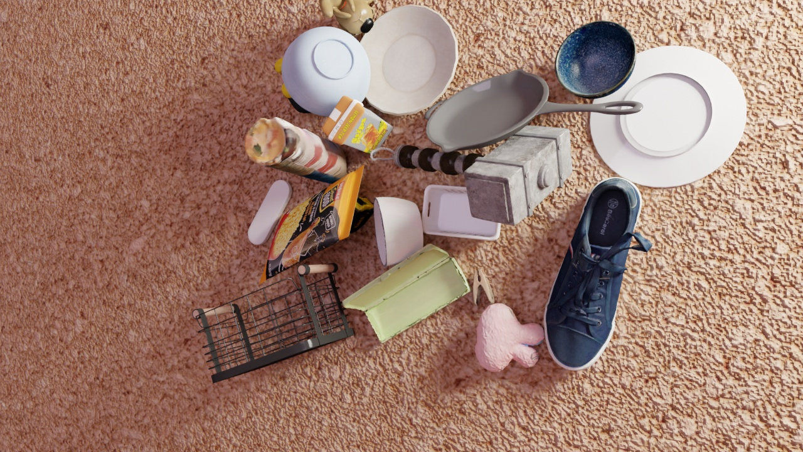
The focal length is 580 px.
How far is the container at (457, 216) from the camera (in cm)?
93.0
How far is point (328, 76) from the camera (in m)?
0.90
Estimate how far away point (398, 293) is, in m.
0.93
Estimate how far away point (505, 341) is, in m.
0.87
